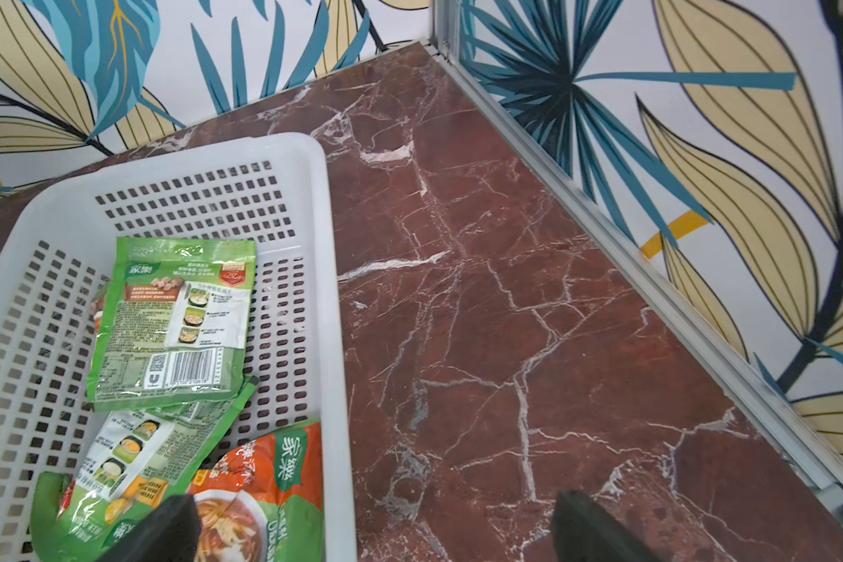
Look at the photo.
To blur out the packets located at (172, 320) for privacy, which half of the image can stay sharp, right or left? right
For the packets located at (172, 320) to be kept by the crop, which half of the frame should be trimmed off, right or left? right
